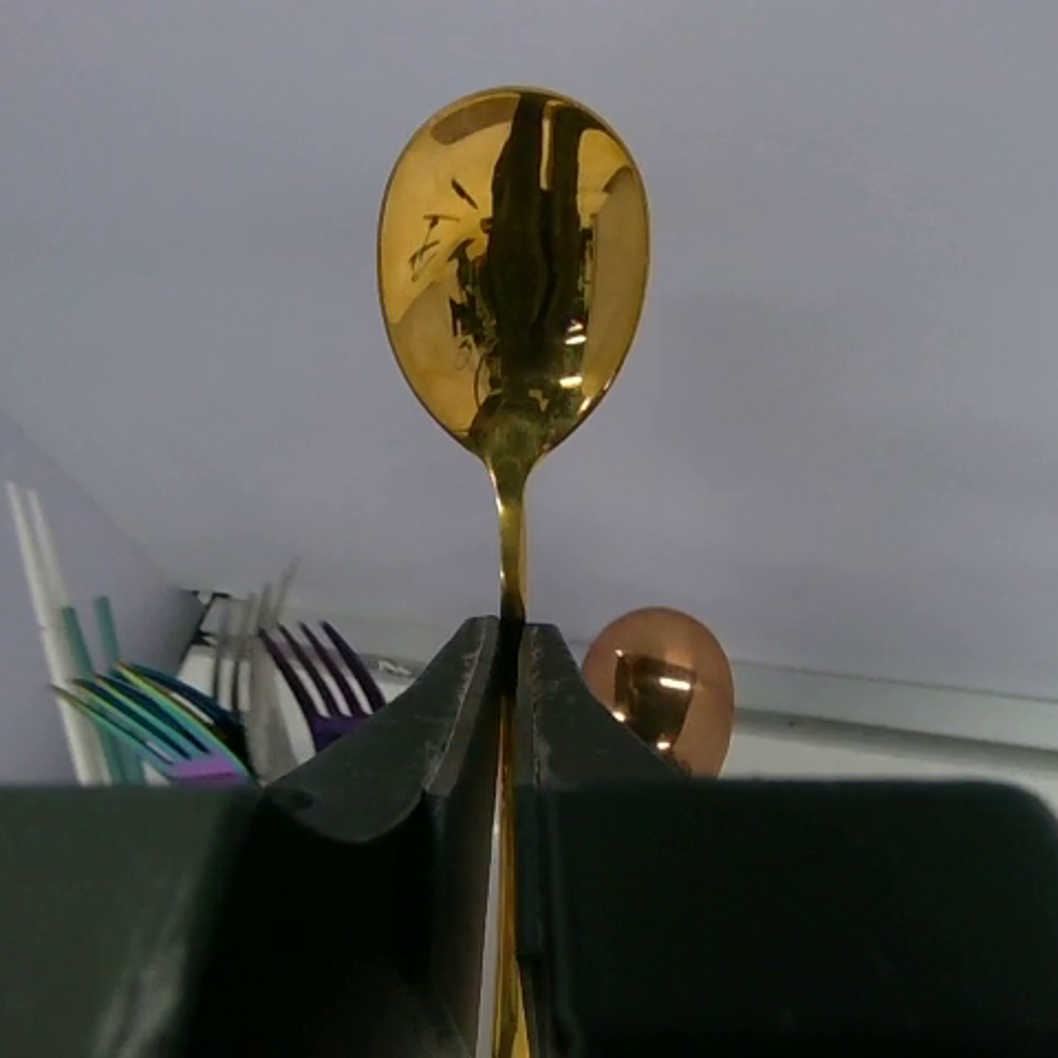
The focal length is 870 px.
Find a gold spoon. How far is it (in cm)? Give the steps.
Location: (516, 225)
Edges: (514, 89), (514, 642)
Size in pixels = 642 - 89 = 553 px
Physical size ≈ 8.0 cm
Depth = focal length × physical size / size in pixels = 870 × 8.0 / 553 = 12.6 cm
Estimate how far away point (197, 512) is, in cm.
39.2
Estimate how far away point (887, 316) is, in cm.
20.9
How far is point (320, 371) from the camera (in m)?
0.282
